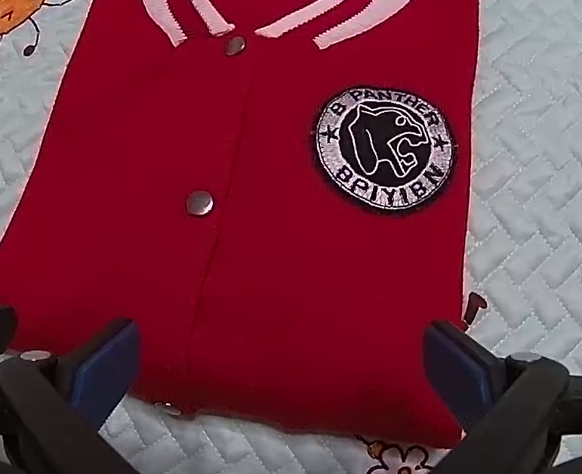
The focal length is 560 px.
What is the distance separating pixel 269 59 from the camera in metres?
0.27

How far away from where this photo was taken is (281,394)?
23.3cm

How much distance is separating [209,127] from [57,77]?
0.14 meters

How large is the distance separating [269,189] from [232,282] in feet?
0.14

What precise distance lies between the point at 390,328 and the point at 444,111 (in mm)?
107

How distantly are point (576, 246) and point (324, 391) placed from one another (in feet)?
0.51

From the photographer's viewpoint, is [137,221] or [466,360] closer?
[466,360]

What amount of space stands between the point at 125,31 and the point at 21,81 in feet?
0.33

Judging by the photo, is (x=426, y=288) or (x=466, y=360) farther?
(x=426, y=288)

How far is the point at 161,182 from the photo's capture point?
0.26 meters

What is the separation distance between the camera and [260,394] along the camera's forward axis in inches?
9.19

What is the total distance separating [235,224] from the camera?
24.6cm

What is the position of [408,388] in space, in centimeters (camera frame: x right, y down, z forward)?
(4.9, 6.4, 22.7)

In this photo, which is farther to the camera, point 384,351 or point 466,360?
point 384,351

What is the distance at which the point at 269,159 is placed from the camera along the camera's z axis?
251 millimetres

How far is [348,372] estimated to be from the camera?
0.23m

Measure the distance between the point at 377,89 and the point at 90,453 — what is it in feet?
0.75

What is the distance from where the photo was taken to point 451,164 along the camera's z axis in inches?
9.74

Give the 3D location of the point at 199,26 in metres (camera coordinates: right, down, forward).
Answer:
(-0.048, -0.110, 0.280)

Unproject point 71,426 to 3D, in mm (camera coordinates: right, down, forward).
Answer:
(-31, 28, 74)

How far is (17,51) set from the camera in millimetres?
344
